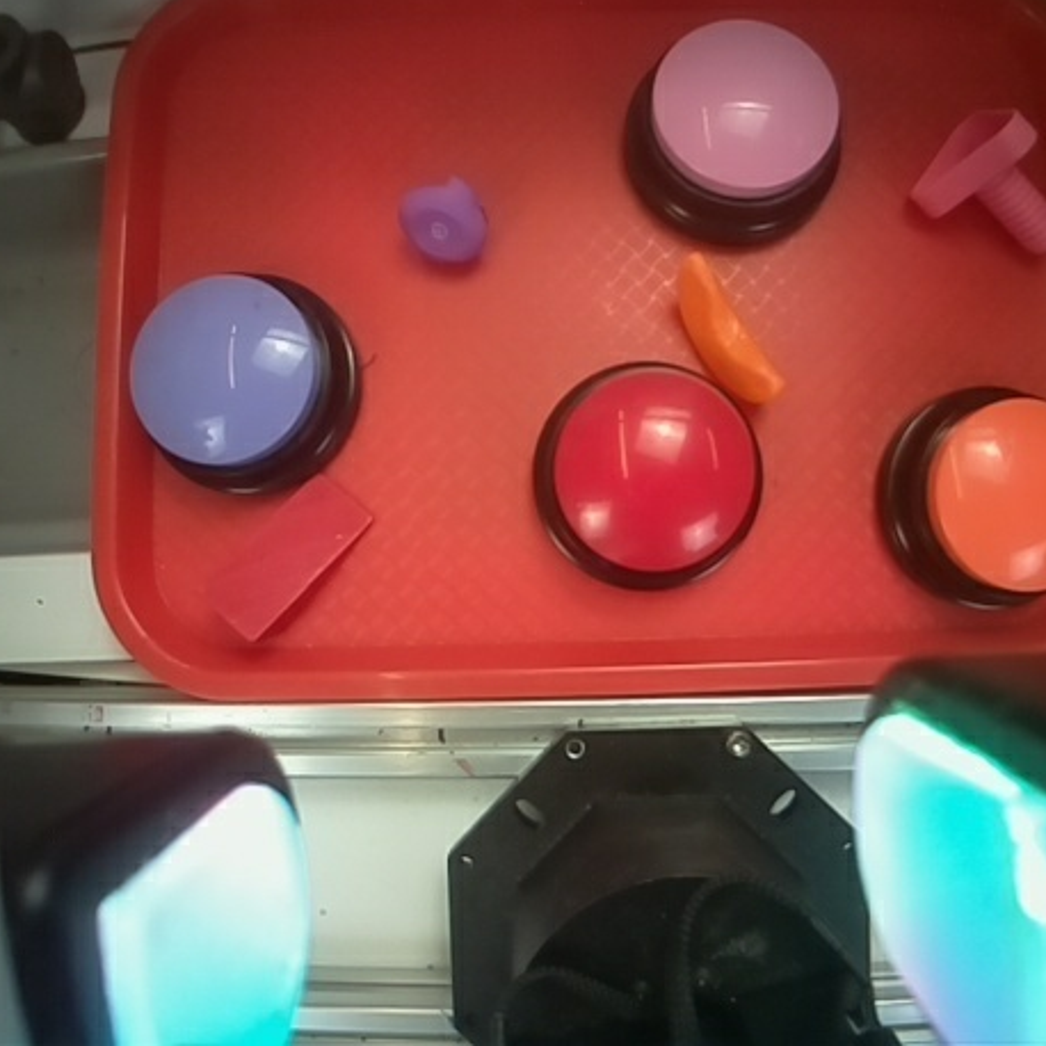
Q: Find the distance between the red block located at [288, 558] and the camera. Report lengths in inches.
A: around 11.4 inches
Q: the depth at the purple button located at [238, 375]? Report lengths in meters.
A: around 0.267 meters
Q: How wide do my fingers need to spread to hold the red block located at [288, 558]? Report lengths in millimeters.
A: around 30 millimeters
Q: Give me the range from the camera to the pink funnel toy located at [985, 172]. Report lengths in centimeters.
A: around 27.5 centimeters
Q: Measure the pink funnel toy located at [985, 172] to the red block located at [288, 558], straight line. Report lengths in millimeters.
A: around 304 millimeters
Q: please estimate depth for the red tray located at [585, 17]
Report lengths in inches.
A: around 12.3 inches
